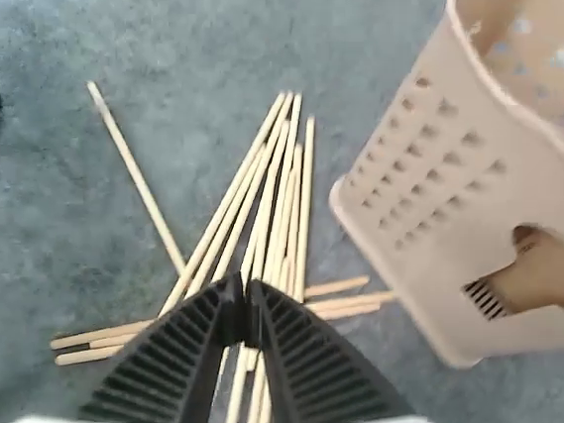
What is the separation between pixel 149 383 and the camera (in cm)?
8.8

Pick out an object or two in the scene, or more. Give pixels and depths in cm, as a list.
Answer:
- chopsticks (275, 195): 30.9 cm
- basket (426, 176): 21.5 cm

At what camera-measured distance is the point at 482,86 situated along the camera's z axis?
0.167 metres

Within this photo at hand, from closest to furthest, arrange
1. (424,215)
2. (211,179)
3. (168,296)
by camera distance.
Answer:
(424,215), (168,296), (211,179)

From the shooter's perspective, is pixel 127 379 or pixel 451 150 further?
pixel 451 150

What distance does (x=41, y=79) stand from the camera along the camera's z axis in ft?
1.023

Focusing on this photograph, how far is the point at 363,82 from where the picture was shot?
0.355 m

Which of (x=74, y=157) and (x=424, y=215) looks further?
(x=74, y=157)

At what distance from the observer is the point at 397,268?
0.919 ft

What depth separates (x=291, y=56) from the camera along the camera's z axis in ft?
1.153

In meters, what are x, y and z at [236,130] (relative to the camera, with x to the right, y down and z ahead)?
(-0.033, -0.059, 0.322)

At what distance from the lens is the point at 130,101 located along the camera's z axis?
1.037ft

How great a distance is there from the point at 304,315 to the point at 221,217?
0.187 metres

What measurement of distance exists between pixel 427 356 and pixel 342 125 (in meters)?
0.172

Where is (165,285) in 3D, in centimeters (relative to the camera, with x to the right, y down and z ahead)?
(-7.2, 4.6, 27.4)

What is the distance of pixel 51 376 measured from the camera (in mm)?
248

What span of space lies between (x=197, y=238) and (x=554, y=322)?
200 mm

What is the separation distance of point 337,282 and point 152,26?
0.236 m
